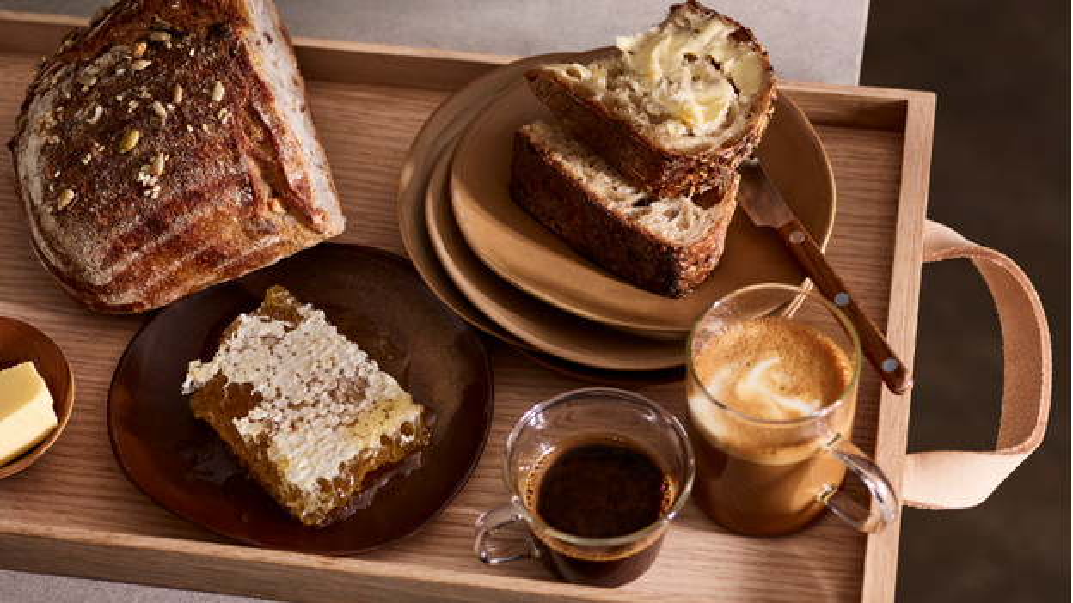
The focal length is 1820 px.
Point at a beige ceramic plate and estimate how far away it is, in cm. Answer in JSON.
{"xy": [585, 277], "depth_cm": 86.4}
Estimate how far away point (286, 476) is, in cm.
80.6
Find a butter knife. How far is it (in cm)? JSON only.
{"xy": [817, 268], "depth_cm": 84.0}
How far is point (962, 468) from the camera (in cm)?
84.8
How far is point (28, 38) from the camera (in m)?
1.010
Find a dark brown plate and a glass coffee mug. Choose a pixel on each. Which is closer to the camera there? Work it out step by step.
Dark brown plate: at (360, 316), depth ≈ 88.1 cm
Glass coffee mug: at (778, 413), depth ≈ 75.4 cm
Depths: 75.4 < 88.1
Answer: glass coffee mug
